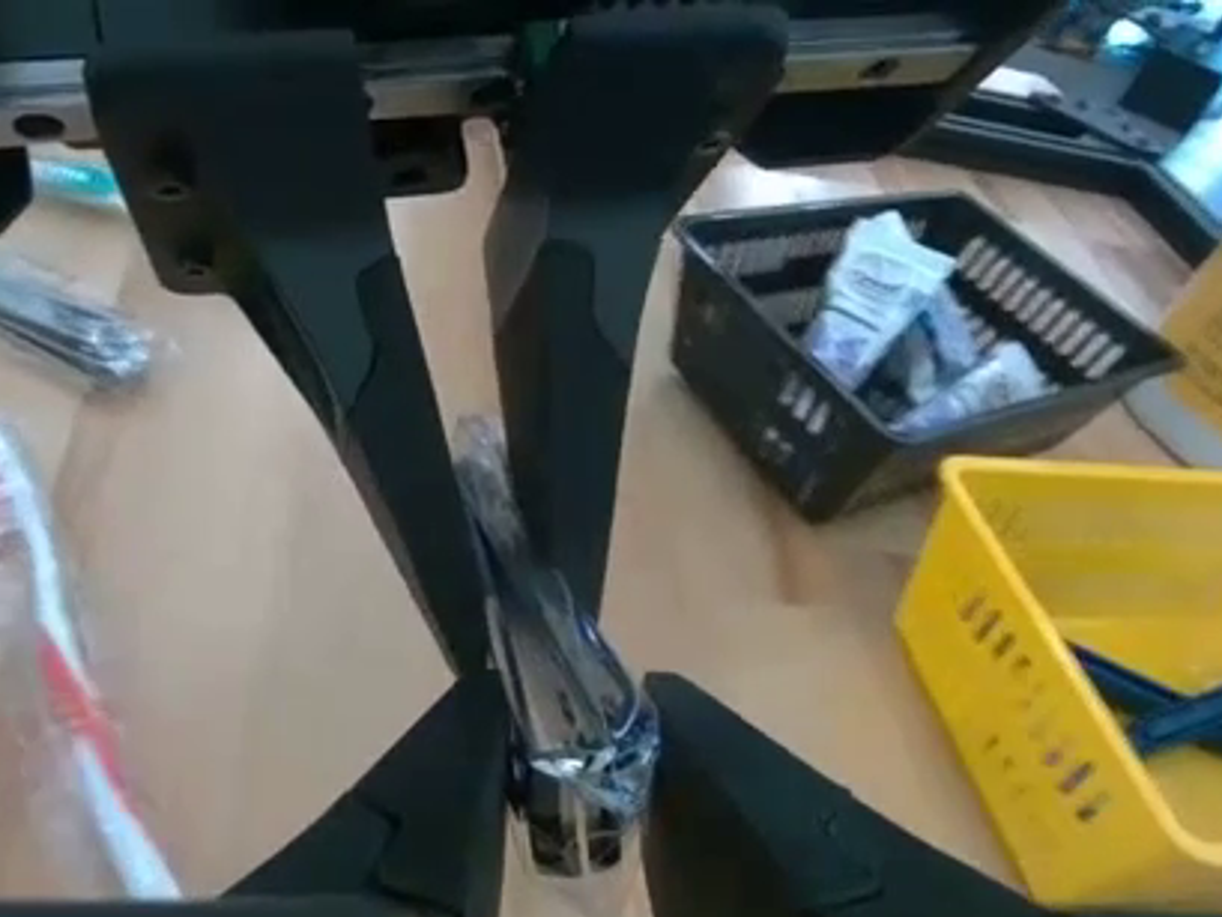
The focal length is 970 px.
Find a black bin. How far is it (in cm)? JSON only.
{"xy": [805, 428], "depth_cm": 29.6}
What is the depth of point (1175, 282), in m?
0.51
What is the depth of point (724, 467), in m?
0.33
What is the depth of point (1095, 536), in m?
0.28
